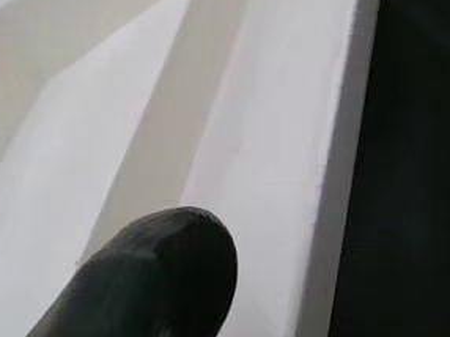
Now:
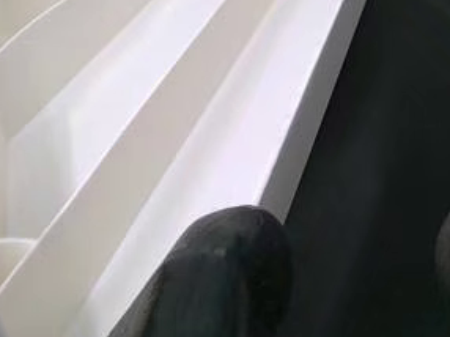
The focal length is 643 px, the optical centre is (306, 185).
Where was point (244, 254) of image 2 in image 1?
on the gripper
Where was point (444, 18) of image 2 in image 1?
out of view
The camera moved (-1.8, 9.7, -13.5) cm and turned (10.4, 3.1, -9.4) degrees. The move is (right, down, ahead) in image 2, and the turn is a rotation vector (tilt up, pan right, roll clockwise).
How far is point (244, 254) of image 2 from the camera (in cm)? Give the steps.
In image 1: it moves with the camera, so can't triangulate
Depth ≈ 7.8 cm
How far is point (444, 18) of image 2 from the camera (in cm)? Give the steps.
In image 1: out of view, so can't triangulate
Depth ≈ 32.0 cm
